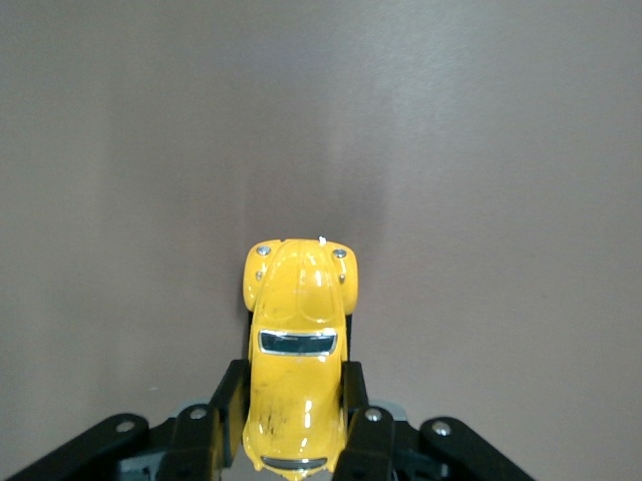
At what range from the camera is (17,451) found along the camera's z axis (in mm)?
197

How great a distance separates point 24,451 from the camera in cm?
19.7

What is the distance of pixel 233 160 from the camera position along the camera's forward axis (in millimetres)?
193

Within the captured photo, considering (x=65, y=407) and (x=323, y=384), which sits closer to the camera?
(x=323, y=384)

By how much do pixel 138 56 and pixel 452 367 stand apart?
22.3cm

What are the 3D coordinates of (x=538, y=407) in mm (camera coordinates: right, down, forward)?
(113, 87, 203)

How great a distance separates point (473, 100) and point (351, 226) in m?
0.089

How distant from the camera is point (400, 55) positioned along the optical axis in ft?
0.631

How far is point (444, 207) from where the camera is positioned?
0.197 metres

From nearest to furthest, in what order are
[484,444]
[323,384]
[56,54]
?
[484,444], [323,384], [56,54]

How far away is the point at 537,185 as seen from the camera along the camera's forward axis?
0.647 ft

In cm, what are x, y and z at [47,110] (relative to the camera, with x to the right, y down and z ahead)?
(-13.6, -6.5, 18.9)

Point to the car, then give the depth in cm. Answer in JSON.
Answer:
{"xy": [299, 346], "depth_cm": 14.1}

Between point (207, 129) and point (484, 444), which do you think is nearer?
point (484, 444)

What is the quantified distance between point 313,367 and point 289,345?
0.039ft

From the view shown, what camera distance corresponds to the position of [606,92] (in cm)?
19.6

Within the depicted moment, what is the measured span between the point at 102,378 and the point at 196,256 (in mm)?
79

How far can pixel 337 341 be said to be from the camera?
0.475ft
